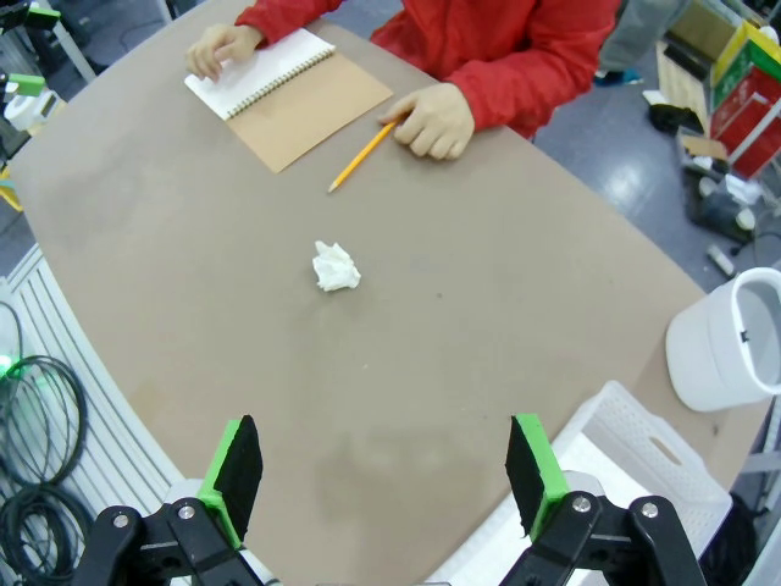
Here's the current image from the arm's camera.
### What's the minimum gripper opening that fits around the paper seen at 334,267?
0.043 metres.

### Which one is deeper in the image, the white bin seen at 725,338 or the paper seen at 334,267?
The paper.

